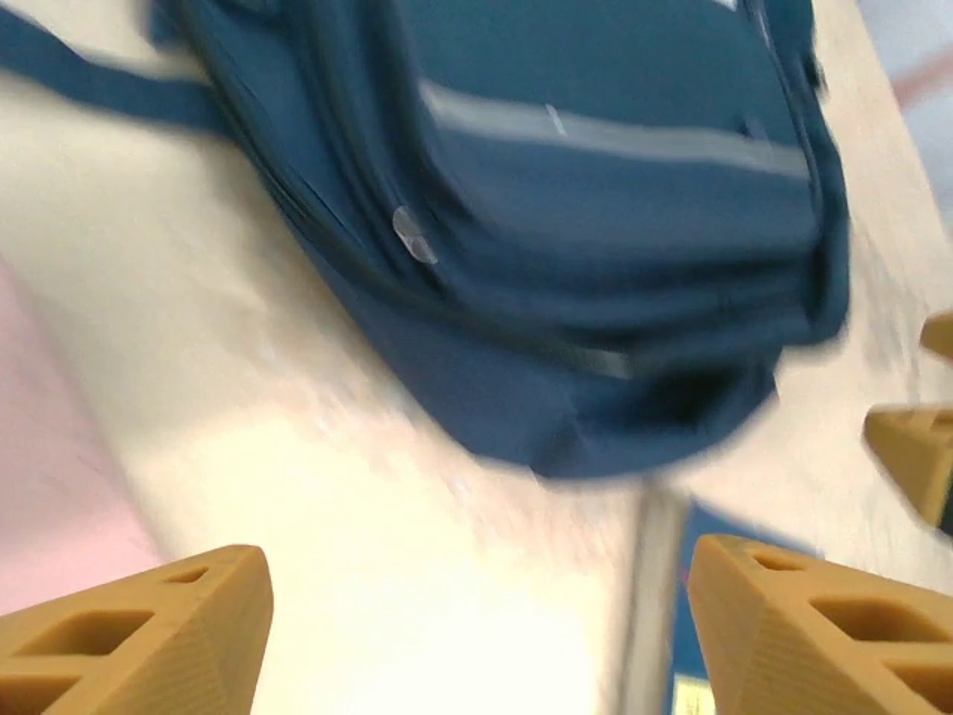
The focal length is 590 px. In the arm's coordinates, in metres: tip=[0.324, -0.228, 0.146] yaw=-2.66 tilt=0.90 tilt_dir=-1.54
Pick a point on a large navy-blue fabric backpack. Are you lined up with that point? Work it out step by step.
Large navy-blue fabric backpack: pixel (571, 207)
Going straight down, the gripper lands at: (303, 561)
Gap right in the image ≈ 0.071 m
Gap up in the image ≈ 0.124 m
Image right, in the arm's axes = (cos(yaw), sin(yaw)) = (cos(-2.66), sin(-2.66)) = (-0.886, -0.463)
Image up, in the arm's axes = (-sin(yaw), cos(yaw)) = (0.463, -0.886)
Move = gap right × image right + gap up × image up = 0.071 × (-0.886, -0.463) + 0.124 × (0.463, -0.886) = (-0.005, -0.143) m
New position = tip + move = (0.324, -0.228) + (-0.005, -0.143) = (0.319, -0.371) m
Length of the move = √((-0.005)² + (-0.143)²) = 0.143 m
Lined up (within 0.02 m)? 0.143 ≥ 0.02, so no
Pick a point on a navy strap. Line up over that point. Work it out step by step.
Navy strap: pixel (34, 55)
Going straight down, the gripper lands at: (303, 561)
Gap right in the image ≈ -0.108 m
Gap up in the image ≈ 0.164 m
Image right, in the arm's axes = (cos(yaw), sin(yaw)) = (cos(-2.66), sin(-2.66)) = (-0.886, -0.463)
Image up, in the arm's axes = (-sin(yaw), cos(yaw)) = (0.463, -0.886)
Move = gap right × image right + gap up × image up = -0.108 × (-0.886, -0.463) + 0.164 × (0.463, -0.886) = (0.172, -0.095) m
New position = tip + move = (0.324, -0.228) + (0.172, -0.095) = (0.496, -0.323) m
Length of the move = √(0.172² + (-0.095)²) = 0.196 m
Already lined up (within 0.02 m)? 0.196 ≥ 0.02, so no
